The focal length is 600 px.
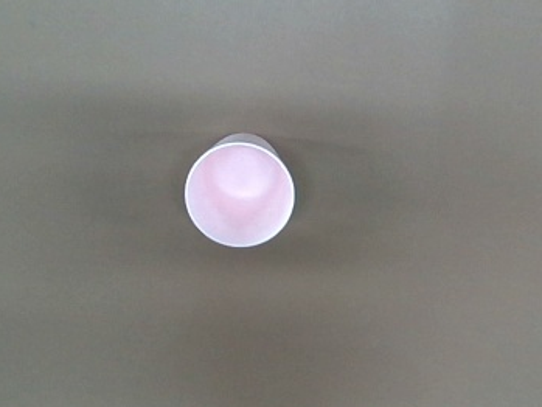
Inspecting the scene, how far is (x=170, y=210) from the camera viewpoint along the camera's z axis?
51.2 centimetres

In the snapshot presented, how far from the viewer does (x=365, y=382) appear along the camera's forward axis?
56.7 cm

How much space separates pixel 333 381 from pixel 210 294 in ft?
0.481

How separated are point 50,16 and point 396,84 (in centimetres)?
26.7

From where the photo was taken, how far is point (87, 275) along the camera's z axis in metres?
0.529

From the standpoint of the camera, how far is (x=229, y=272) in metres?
0.530

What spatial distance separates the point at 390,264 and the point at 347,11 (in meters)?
0.217

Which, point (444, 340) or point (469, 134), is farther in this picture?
point (444, 340)

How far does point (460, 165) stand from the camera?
501mm

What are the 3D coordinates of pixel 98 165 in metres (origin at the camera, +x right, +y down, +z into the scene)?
(-0.138, -0.030, 0.499)

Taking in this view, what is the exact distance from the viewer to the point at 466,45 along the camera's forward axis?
471mm

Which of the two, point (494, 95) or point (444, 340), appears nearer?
point (494, 95)

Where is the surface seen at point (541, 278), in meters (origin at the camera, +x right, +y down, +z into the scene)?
(0.250, 0.069, 0.534)

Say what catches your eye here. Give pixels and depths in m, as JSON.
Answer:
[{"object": "cup", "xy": [238, 191], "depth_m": 0.502}]

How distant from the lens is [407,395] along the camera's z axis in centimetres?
57.2

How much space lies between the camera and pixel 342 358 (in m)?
0.558

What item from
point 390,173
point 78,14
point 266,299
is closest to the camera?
point 78,14

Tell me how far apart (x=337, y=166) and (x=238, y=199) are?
0.087 meters
